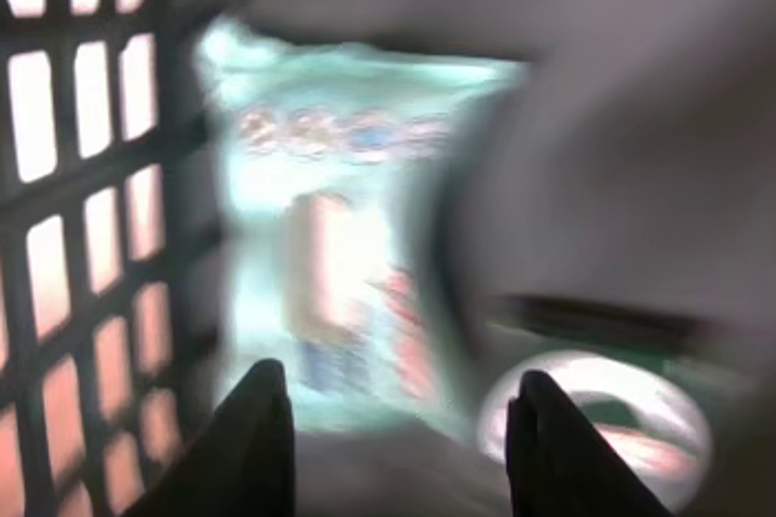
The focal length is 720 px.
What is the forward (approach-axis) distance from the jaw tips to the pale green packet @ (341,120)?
10.5 centimetres
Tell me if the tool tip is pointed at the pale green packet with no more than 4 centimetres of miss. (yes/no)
yes
